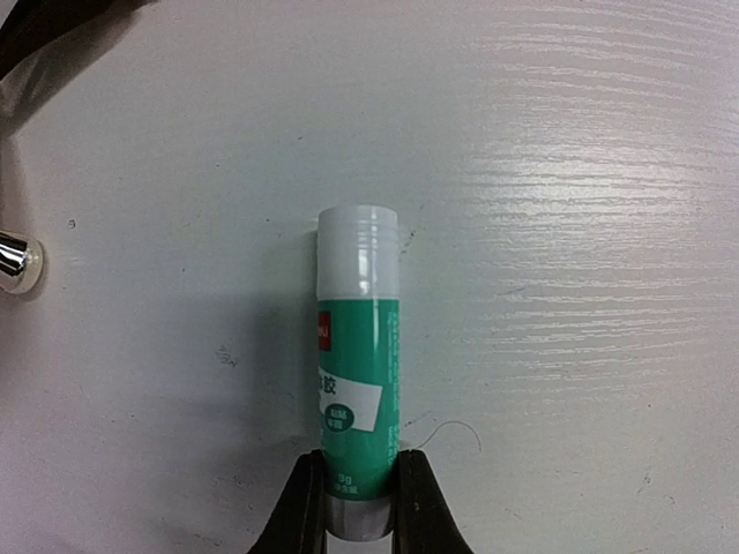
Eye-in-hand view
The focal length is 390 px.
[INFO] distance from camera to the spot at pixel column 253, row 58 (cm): 11.4
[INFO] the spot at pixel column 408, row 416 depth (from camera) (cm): 10.4
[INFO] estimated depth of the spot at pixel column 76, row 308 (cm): 12.7
